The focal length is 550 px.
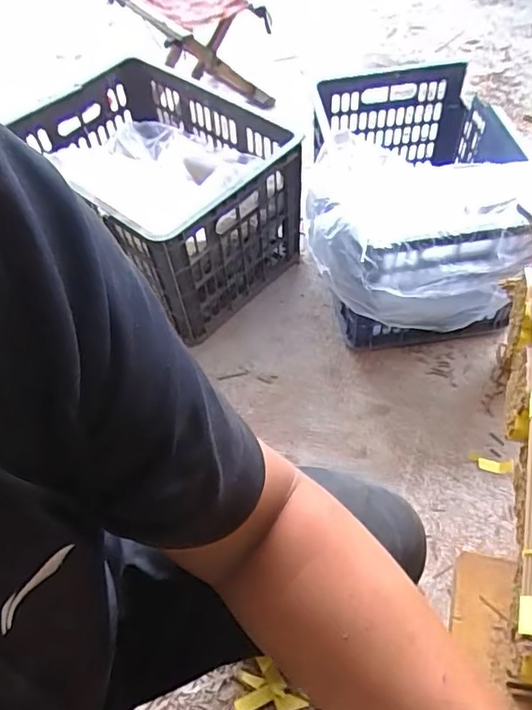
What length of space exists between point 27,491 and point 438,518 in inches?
30.41

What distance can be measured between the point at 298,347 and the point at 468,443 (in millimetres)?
358

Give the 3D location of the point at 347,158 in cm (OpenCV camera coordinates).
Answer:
(14.0, -33.7, 96.0)

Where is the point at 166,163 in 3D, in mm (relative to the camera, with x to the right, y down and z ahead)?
(-208, -398, 1170)

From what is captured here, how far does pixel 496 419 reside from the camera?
0.935 m

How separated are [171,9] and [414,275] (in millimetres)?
999

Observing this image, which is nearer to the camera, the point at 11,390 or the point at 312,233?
the point at 11,390

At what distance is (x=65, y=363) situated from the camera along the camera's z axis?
19.8 cm

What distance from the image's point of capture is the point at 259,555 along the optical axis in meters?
0.310

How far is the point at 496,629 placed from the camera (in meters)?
0.381

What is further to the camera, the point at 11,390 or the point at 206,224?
the point at 206,224

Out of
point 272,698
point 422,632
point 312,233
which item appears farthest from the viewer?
point 312,233

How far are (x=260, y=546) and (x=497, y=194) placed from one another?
81.5cm

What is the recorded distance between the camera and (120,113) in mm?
1244

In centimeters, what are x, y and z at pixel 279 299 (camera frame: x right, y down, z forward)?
(2.9, -11.2, 113.8)

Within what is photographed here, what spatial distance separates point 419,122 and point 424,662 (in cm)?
115.7

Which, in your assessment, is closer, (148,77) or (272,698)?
(272,698)

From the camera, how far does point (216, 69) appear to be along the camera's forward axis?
5.166ft

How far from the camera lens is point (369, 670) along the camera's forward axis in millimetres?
273

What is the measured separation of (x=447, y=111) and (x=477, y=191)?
0.995 ft

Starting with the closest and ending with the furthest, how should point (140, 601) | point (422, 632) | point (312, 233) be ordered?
point (422, 632)
point (140, 601)
point (312, 233)

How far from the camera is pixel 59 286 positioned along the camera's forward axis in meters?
0.193

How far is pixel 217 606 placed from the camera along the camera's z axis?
0.416m
